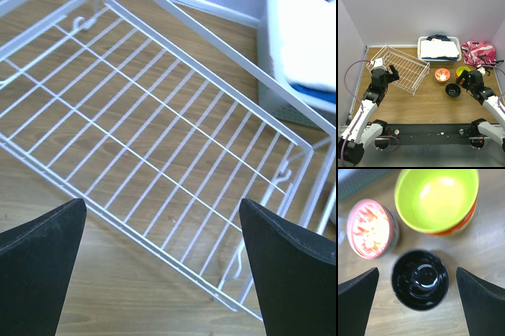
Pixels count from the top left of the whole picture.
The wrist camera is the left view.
Query: Okay, how far behind the surface at (x=32, y=325) does the surface at (x=171, y=140) sit? [inches]
Result: 12.3 in
Query: Now find how far the surface at (x=325, y=70) is from the surface at (x=301, y=305). [inches]
Result: 15.4 in
Query: Can you tell how far the surface at (x=325, y=70) is from the camera? [inches]
Result: 14.8 in
Query: Work out how far the surface at (x=150, y=170) is from the camera's viewpoint. [inches]
Result: 15.1 in
Query: Would you say the surface at (x=32, y=64) sits under 30 in away from the camera?
Result: yes
Query: How far away from the viewer does the surface at (x=301, y=305) sit? [inches]
Result: 3.0 in
